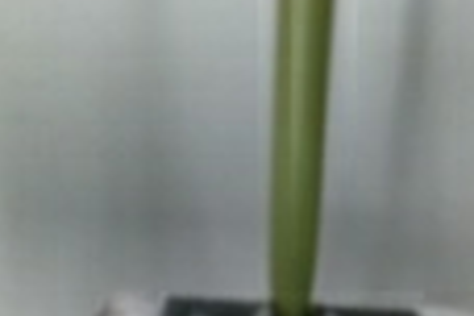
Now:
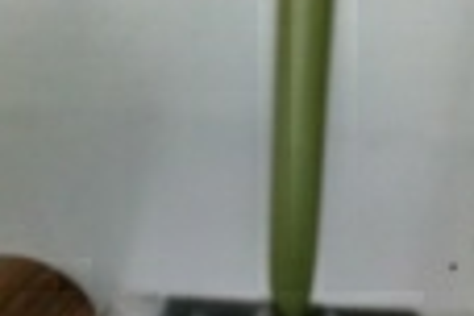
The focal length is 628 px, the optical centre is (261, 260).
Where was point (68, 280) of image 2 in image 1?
out of view
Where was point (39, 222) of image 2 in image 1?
out of view
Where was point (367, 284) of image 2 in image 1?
out of view
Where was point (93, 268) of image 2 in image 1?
out of view
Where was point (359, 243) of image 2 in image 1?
out of view
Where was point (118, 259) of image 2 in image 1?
out of view
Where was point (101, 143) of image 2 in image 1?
out of view
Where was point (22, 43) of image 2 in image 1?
out of view
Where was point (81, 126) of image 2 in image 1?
out of view
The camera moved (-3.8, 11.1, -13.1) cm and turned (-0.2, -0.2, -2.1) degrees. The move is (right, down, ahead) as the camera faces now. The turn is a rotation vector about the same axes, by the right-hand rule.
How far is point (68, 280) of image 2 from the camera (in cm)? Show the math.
Same point in image 1: out of view, so can't triangulate
Depth ≈ 31.8 cm
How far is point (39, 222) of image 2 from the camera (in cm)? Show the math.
Same point in image 1: out of view, so can't triangulate
Depth ≈ 31.7 cm
